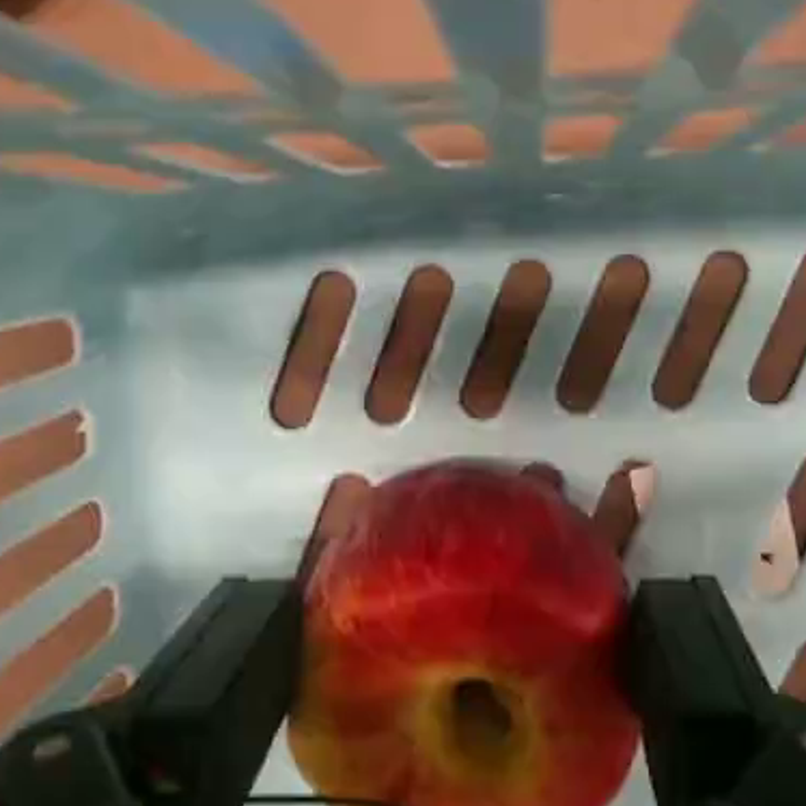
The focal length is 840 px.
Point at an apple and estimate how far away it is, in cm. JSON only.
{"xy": [464, 703], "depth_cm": 14.0}
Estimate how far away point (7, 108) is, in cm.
8.6
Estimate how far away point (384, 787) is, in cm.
13.1
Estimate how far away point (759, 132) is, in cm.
13.7
